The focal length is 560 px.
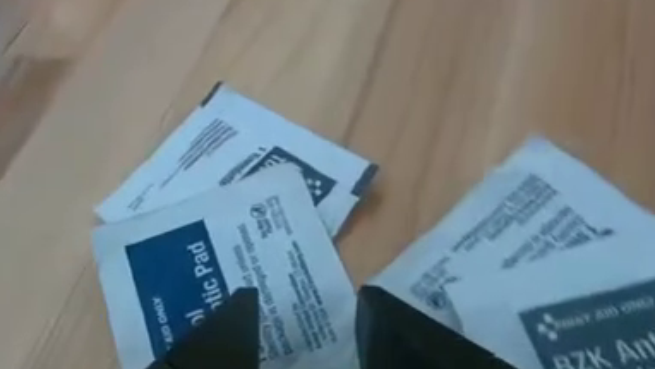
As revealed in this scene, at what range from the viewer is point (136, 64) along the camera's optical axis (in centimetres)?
16.7

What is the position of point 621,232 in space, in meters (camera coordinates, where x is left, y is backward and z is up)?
(-0.054, -0.108, -0.009)

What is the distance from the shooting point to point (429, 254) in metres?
0.11

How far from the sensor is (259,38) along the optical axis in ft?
0.53

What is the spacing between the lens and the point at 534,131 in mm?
126

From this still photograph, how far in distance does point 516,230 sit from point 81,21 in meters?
0.16

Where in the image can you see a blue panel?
(222, 284)

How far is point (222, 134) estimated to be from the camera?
0.14 meters

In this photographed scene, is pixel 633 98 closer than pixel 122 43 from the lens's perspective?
Yes

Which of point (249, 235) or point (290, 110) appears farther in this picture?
point (290, 110)

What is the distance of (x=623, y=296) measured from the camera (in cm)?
10.1

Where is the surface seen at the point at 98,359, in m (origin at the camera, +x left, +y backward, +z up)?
(0.050, -0.113, -0.038)

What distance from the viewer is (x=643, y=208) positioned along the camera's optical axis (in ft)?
0.36

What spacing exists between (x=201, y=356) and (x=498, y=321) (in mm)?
56

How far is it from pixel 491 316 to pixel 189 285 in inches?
2.42

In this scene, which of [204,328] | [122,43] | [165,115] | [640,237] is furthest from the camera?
[122,43]

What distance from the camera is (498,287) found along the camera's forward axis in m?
0.11

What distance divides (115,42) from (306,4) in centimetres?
6.3
